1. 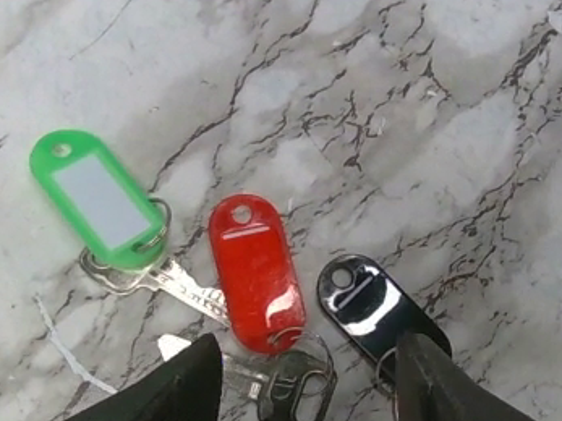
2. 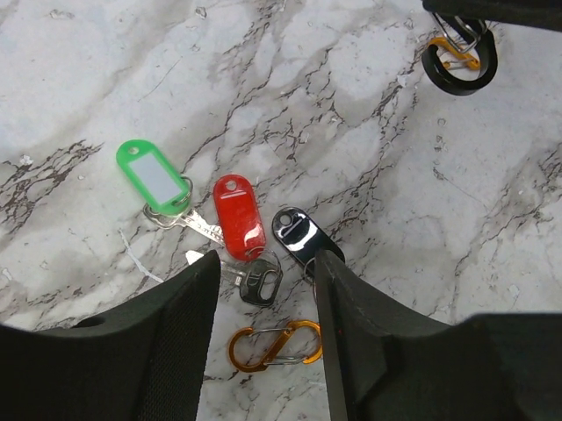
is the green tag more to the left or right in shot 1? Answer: left
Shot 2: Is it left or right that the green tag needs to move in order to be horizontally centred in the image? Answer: right
